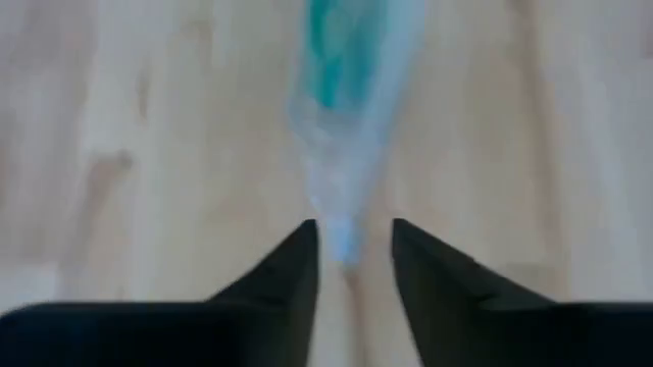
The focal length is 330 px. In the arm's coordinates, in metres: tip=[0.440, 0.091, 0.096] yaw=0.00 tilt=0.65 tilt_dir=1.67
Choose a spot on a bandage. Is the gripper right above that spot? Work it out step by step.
Bandage: at (332, 51)
Spot straight below the gripper: (356, 256)
Error right in the image ~ -0.013 m
Error up in the image ~ 0.143 m
Image right, in the arm's axes = (cos(yaw), sin(yaw)) = (cos(0.00), sin(0.00)) = (1.000, 0.000)
Image up, in the arm's axes = (-sin(yaw), cos(yaw)) = (0.000, 1.000)
Move = error right * image right + error up * image up = -0.013 * (1.000, 0.000) + 0.143 * (0.000, 1.000) = (-0.013, 0.143) m
Goal = tip + move = (0.440, 0.091) + (-0.013, 0.143) = (0.427, 0.234) m
Length of the move = sqrt((-0.013)**2 + 0.143**2) = 0.144 m
Lined up (within 0.02 m)? 0.144 >= 0.02, so no
